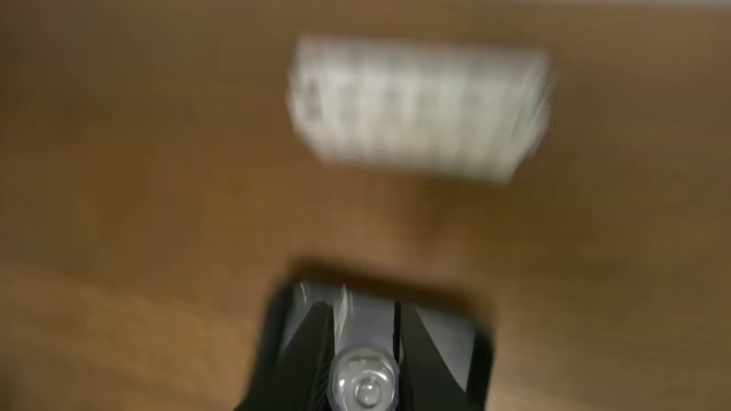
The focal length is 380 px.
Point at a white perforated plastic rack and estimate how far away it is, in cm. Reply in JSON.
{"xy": [430, 107], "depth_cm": 28.0}
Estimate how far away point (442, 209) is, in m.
0.327
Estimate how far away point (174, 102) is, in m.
0.387
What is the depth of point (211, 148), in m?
0.373
